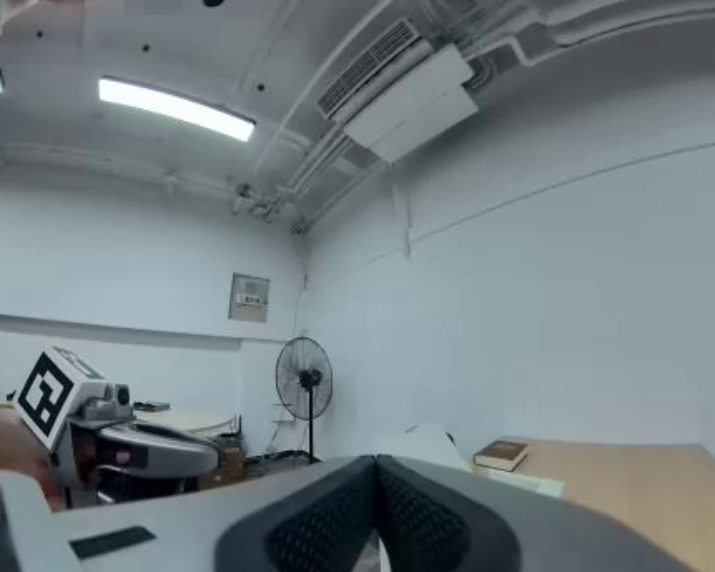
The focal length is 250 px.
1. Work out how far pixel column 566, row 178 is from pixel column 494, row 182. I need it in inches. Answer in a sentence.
In the real scene, pixel column 566, row 178 and pixel column 494, row 182 are separated by 18.3 in, point to point.
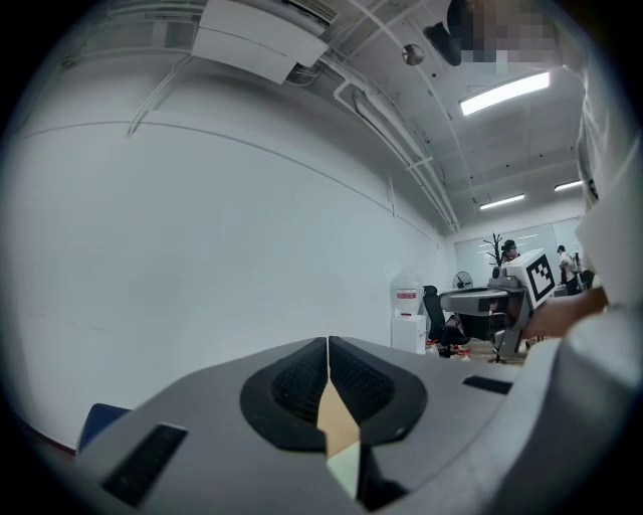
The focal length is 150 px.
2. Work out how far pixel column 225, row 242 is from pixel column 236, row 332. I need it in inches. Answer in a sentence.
In the real scene, pixel column 225, row 242 and pixel column 236, row 332 are separated by 18.0 in, point to point.
